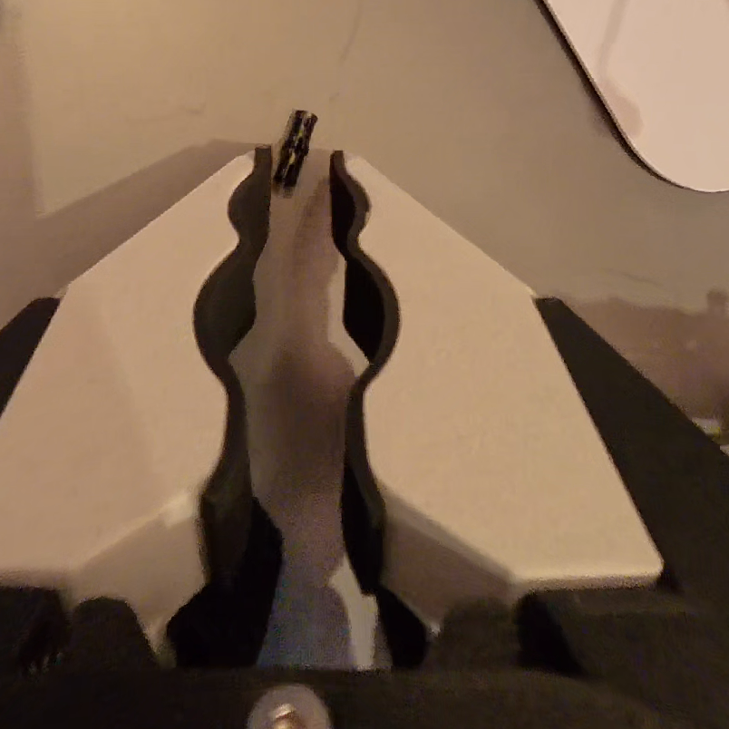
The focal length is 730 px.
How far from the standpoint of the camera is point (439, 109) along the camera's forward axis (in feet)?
0.531

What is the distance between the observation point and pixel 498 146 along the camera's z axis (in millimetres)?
168

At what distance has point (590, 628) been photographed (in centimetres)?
6.7

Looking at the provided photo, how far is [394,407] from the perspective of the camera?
82 mm

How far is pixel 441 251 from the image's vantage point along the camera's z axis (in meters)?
0.104

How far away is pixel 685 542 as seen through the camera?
7.3 centimetres
